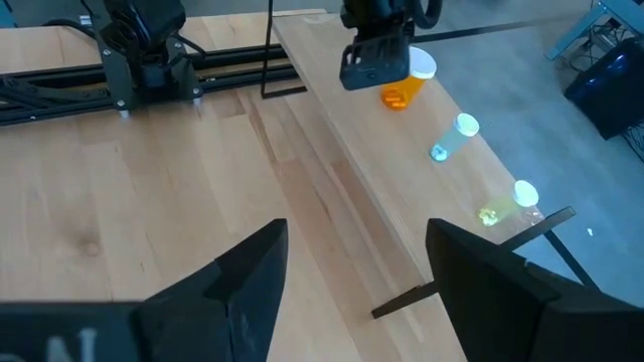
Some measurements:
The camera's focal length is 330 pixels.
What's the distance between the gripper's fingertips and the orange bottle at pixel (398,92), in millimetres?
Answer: 336 mm.
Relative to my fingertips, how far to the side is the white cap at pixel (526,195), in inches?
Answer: Right: 7.6 in.
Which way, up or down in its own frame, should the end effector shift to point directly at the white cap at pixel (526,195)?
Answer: Down.
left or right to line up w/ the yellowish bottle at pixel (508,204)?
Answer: Right.
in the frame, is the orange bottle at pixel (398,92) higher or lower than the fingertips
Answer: Higher.
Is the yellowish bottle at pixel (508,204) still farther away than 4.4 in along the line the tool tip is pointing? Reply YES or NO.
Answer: YES.
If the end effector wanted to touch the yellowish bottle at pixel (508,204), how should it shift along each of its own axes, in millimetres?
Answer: Right: 182 mm; down: 87 mm; forward: 208 mm.
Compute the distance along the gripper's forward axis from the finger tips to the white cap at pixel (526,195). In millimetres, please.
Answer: 200 mm.
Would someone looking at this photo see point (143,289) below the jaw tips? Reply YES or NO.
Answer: YES.
